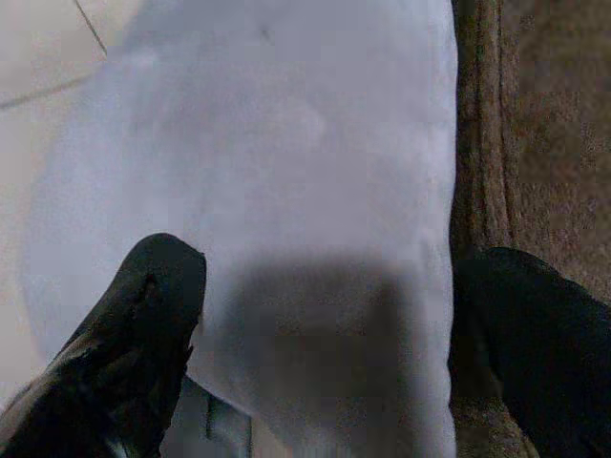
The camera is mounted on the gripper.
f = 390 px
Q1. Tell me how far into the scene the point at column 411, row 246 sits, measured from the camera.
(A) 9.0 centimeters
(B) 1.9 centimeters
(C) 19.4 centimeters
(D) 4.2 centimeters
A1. (A)

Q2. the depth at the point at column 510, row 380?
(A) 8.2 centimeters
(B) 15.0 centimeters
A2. (A)

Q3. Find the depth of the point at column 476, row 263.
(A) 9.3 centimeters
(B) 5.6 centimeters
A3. (A)

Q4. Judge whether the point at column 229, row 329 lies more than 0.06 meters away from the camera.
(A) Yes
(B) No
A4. (A)

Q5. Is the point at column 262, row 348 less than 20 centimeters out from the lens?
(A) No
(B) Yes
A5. (B)

